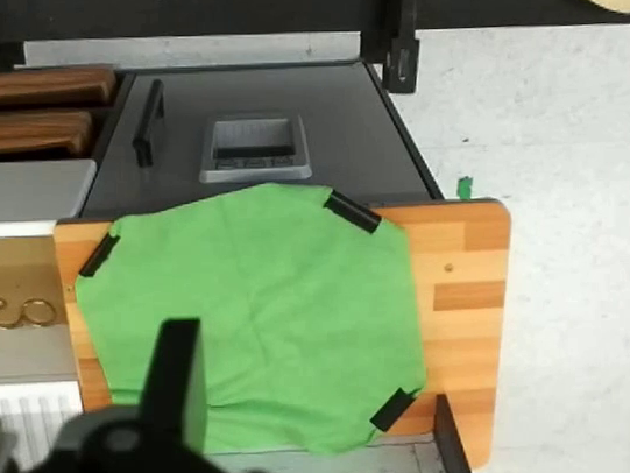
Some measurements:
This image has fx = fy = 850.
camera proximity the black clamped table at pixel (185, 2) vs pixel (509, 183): black clamped table at pixel (185, 2)
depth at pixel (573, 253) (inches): 54.4
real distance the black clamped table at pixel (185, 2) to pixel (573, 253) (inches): 40.1
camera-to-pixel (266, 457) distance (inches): 31.3
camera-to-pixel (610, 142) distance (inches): 51.3
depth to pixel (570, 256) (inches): 54.5
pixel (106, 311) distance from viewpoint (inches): 29.4
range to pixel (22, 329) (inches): 33.9
